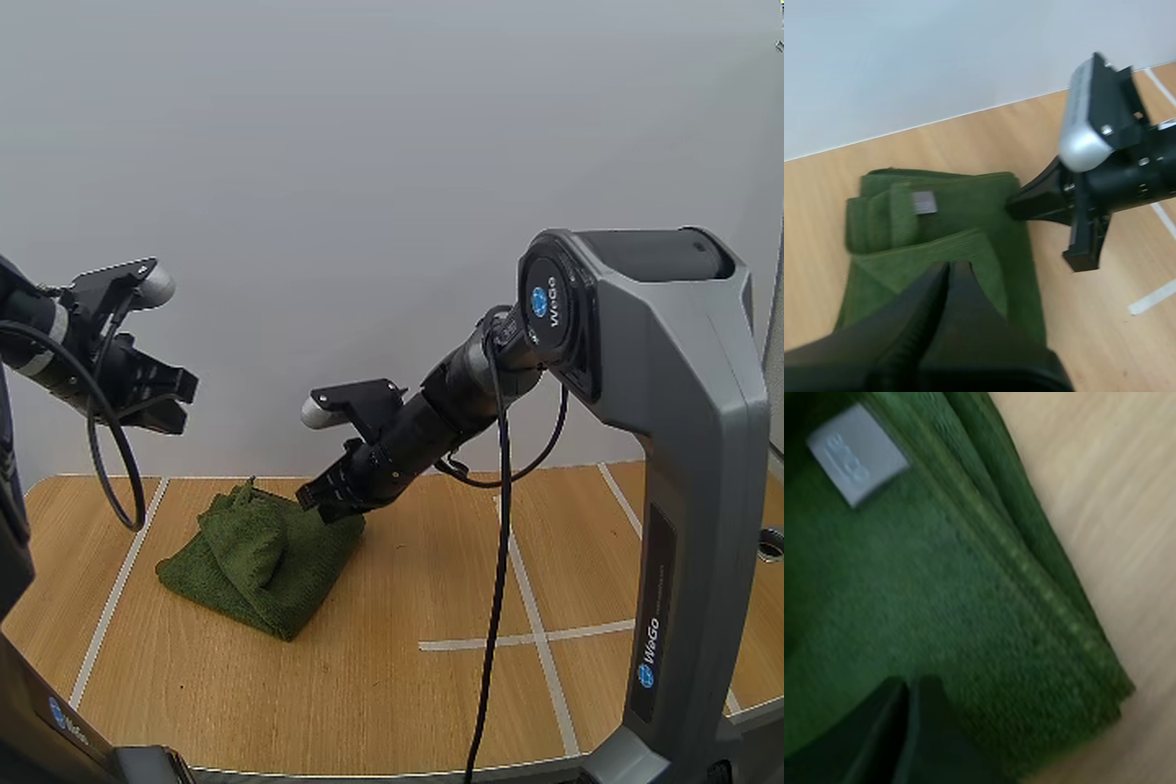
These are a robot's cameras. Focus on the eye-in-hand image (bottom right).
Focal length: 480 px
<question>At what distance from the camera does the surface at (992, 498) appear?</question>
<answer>16.0 centimeters</answer>
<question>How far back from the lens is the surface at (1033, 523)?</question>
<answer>16.5 centimeters</answer>
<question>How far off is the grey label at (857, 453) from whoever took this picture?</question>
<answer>15.8 centimeters</answer>
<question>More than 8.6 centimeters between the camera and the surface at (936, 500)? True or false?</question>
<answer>true</answer>
